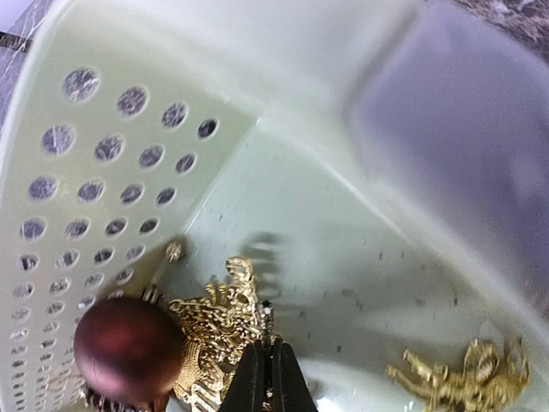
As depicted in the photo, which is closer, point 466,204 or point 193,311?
point 466,204

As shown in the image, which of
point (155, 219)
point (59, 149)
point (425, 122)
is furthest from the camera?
point (155, 219)

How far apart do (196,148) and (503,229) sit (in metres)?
0.106

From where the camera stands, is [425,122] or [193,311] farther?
[193,311]

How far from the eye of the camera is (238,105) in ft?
0.320

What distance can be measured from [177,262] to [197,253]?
13 mm

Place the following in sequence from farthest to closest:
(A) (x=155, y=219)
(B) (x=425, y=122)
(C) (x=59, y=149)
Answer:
(A) (x=155, y=219) → (B) (x=425, y=122) → (C) (x=59, y=149)

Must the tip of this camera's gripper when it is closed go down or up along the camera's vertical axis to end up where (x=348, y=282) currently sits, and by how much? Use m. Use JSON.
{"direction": "up", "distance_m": 0.026}

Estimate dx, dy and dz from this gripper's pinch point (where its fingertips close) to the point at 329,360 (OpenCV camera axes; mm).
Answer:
(23, 5, 5)

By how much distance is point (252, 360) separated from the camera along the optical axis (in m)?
0.080

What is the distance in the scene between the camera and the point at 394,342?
8.8 cm

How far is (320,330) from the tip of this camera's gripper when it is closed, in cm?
2.2

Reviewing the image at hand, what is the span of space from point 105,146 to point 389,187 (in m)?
0.087

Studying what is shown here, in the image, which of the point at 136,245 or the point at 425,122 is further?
the point at 136,245

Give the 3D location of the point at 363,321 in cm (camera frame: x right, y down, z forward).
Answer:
(3.4, 4.0, 9.4)

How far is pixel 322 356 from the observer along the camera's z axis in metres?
0.100

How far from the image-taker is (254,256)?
11.1 cm

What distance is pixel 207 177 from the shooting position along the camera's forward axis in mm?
112

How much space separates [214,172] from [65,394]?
192 millimetres

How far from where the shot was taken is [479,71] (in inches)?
2.92

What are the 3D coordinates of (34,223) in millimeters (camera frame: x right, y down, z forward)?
(-67, 5, 67)

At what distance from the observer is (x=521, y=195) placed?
2.74 inches

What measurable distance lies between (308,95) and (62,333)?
0.148 m

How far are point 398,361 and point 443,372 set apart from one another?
17 millimetres

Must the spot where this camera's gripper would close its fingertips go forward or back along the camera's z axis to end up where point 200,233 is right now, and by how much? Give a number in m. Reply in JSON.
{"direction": "forward", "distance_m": 0.028}

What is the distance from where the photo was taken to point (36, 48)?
4.1 centimetres

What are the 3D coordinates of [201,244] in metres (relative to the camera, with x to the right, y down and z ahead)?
(-0.028, 0.016, 0.122)
